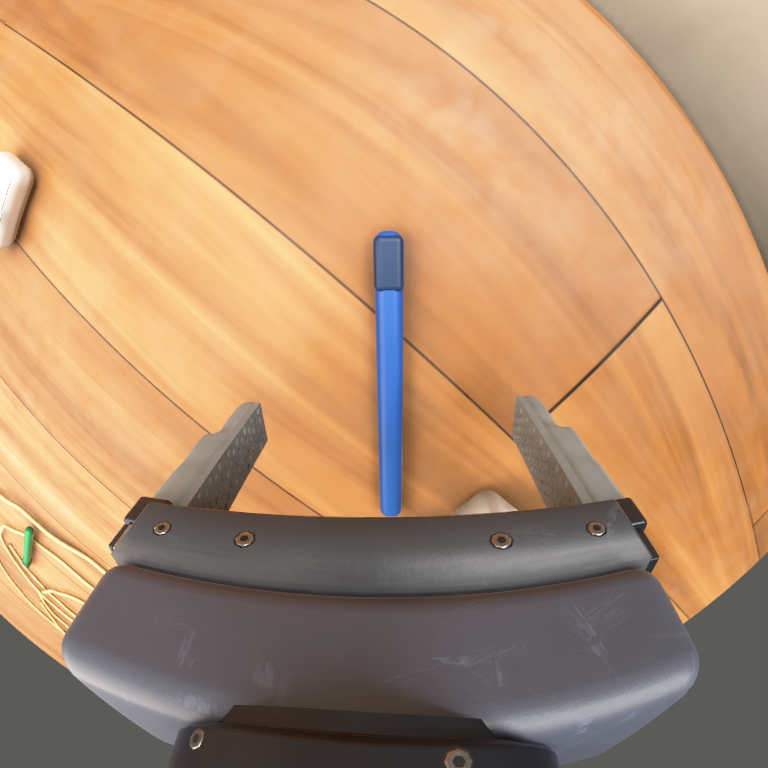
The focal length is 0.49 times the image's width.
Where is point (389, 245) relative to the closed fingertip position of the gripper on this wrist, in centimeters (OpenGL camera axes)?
(0.1, 7.6, 0.6)

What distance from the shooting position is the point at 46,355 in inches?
7.66

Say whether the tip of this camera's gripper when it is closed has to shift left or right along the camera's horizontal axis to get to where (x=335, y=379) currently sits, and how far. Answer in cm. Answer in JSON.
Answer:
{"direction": "left", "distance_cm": 2.7}

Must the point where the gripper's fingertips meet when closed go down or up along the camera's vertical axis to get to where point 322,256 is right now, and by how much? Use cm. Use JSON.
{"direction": "up", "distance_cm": 7.6}

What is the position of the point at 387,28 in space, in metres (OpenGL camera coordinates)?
(0.002, 0.169, -0.124)

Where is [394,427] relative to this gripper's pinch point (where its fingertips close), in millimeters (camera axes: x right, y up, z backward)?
(4, -6, -29)

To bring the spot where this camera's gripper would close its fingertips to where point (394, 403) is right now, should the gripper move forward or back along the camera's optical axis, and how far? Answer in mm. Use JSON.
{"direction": "forward", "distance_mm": 24}

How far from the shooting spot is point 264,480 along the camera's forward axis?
222 millimetres

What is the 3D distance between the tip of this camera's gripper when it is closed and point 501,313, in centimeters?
7.7

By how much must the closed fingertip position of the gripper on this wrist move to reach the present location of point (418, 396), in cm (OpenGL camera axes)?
(1.6, 0.9, -3.4)

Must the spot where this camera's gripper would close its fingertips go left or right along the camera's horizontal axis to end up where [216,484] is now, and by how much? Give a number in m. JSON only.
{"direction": "left", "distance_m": 0.058}

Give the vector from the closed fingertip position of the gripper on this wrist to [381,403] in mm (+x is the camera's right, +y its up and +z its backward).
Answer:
(-3, 6, -25)

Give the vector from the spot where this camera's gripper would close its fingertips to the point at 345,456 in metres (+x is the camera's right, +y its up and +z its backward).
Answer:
(-0.023, -0.026, -0.050)

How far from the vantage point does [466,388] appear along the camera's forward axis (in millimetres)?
194

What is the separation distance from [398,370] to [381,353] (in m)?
0.012

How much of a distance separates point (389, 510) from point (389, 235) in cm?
15.0

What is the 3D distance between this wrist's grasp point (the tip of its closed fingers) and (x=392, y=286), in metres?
0.059

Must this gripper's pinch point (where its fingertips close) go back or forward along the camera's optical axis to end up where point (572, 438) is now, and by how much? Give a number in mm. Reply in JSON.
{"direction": "back", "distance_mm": 43}

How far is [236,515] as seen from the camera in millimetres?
75
